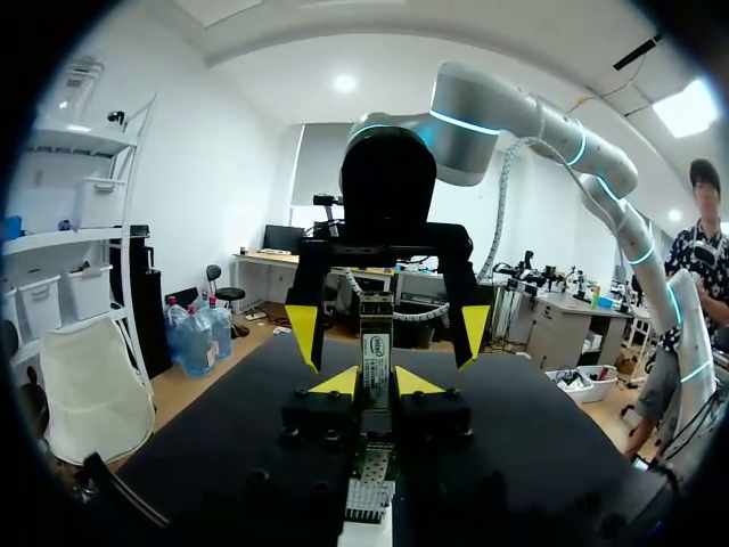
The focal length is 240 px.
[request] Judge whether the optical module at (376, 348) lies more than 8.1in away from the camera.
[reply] Nope.
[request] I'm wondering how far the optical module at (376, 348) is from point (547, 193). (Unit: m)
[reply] approx 3.503m
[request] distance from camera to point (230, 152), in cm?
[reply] 198.0cm.
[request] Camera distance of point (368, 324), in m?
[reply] Somewhere near 0.097m.
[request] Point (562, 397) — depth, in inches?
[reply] It's about 13.5in away.
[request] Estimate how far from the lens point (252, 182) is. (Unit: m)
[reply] Estimated at 2.502m.
